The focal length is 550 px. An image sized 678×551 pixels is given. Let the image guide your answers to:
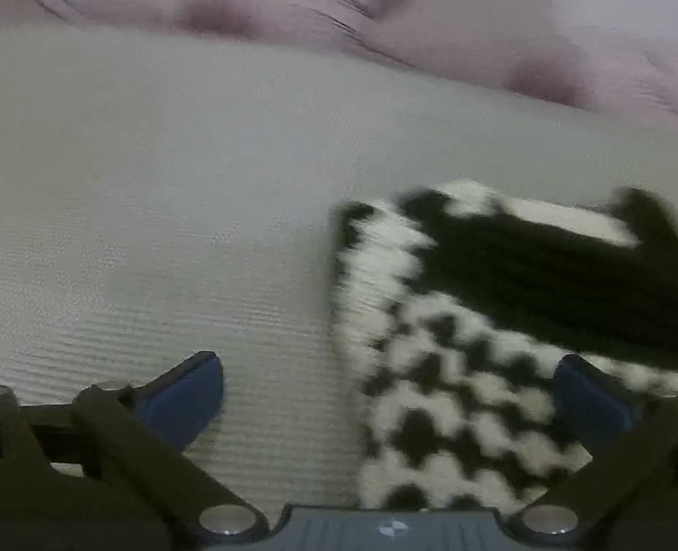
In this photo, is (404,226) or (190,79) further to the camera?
(190,79)

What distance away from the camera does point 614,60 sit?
0.377m

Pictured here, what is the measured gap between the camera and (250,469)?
0.475 ft

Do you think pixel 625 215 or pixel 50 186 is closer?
pixel 50 186

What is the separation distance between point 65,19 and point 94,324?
0.324 m

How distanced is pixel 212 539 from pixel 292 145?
243 millimetres

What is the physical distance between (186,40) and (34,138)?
15.9 centimetres

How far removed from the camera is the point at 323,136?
29.3 centimetres

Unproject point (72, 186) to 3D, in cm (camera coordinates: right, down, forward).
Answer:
(-12.2, -3.8, 22.8)

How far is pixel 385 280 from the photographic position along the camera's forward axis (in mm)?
202

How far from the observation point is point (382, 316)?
19.0 centimetres

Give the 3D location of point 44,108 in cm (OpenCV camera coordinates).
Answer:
(-17.0, -9.0, 27.3)

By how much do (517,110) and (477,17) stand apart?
0.074 m

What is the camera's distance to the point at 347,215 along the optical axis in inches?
9.05

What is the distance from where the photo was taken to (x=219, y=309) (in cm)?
19.0

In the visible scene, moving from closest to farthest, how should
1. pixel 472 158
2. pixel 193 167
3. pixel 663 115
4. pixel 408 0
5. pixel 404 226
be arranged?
1. pixel 404 226
2. pixel 193 167
3. pixel 472 158
4. pixel 408 0
5. pixel 663 115

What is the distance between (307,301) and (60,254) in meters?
0.099

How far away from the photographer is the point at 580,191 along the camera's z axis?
0.298 meters

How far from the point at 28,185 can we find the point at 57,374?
11.3 cm

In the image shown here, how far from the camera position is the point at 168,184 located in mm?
241

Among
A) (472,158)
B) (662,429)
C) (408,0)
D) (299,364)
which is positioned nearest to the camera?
(662,429)

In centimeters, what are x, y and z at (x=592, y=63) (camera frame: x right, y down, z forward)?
(19.8, -16.5, 37.8)
